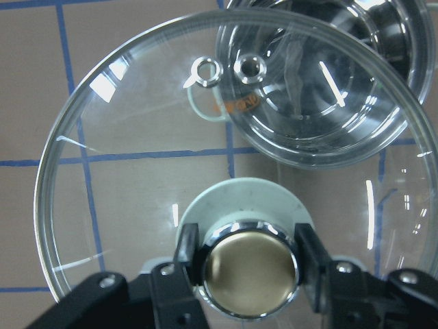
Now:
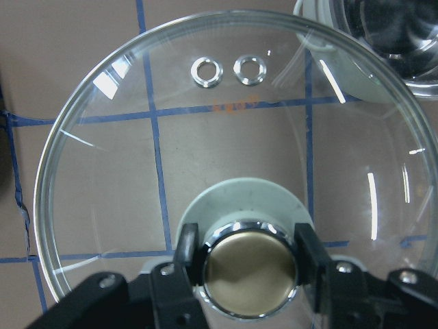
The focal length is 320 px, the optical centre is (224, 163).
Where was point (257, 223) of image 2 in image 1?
moved
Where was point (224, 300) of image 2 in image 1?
moved
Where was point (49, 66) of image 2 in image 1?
out of view
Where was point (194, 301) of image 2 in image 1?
on the gripper
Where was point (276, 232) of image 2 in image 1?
moved
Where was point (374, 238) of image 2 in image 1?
hidden
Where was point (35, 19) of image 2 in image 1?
out of view
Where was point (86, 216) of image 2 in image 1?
[24, 252]
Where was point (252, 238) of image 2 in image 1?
moved
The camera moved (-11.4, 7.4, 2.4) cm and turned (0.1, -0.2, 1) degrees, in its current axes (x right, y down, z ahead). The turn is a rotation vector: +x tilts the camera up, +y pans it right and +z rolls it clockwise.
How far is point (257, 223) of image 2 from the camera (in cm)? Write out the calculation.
Same point in image 1: it moved, so can't triangulate
Depth ≈ 13.1 cm
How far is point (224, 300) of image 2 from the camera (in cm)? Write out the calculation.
Same point in image 1: it moved, so can't triangulate
Depth ≈ 13.0 cm
